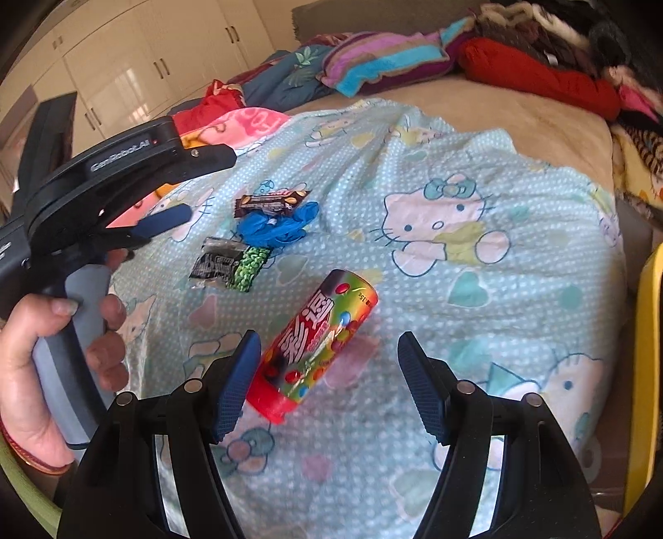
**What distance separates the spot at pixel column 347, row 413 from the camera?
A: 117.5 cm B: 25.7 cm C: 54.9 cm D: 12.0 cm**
D

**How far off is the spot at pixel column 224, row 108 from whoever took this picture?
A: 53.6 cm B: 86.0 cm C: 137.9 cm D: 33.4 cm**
A

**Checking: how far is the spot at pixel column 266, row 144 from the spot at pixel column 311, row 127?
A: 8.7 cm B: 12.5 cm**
A

